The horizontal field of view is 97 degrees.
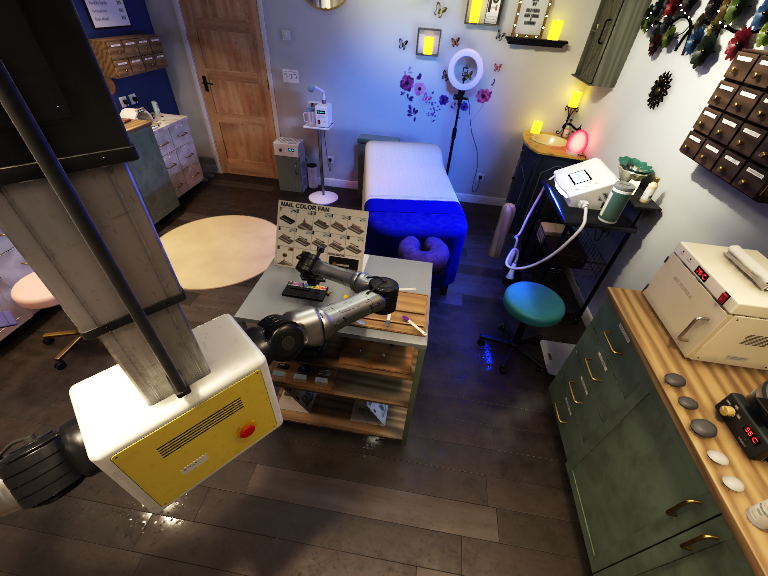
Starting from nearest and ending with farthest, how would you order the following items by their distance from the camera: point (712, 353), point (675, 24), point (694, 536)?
point (694, 536) < point (712, 353) < point (675, 24)

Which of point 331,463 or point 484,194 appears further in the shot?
point 484,194

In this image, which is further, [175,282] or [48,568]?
[48,568]

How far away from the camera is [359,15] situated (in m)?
3.130

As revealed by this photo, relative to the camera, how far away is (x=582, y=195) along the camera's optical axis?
83.96 inches

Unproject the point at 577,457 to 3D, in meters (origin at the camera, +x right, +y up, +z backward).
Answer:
(0.915, -0.802, -1.612)

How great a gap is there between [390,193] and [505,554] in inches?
87.81

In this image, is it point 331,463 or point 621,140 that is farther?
point 621,140

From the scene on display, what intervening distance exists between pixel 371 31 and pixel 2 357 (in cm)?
378.1

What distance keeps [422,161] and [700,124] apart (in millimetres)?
1936

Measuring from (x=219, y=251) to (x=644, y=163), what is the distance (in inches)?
129.98

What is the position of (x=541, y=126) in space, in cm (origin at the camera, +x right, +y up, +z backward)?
(157.0, 161.0, -339.6)

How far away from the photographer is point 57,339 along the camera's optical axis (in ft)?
7.377

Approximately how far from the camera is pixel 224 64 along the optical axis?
357.1 centimetres

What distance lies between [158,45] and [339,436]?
13.028ft

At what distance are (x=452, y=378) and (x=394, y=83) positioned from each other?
9.660ft

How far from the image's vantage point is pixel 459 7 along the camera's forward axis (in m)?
2.991

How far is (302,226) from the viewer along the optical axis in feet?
5.116

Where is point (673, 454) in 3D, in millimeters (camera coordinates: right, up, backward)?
(915, -526, -1077)

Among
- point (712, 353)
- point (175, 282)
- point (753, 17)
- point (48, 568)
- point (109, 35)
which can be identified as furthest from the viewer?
point (109, 35)

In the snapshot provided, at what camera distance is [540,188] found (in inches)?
122.59

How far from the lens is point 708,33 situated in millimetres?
1737

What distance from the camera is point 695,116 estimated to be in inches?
71.37
